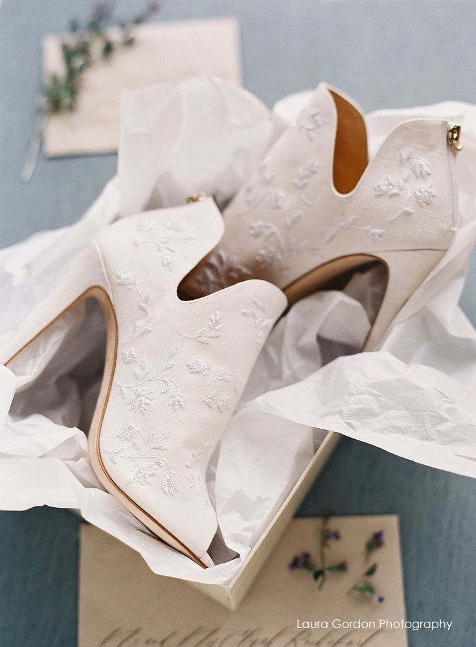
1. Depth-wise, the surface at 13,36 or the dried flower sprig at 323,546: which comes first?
The dried flower sprig at 323,546, it seems.
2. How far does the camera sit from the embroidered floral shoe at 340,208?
It's roughly 58.3 centimetres from the lens.
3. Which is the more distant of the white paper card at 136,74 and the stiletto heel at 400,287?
The white paper card is more distant.
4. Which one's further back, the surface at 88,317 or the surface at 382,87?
It would be the surface at 382,87.
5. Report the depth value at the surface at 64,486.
It's roughly 53.1 centimetres from the lens.
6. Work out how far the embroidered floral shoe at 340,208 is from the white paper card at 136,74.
Approximately 23.1 centimetres.
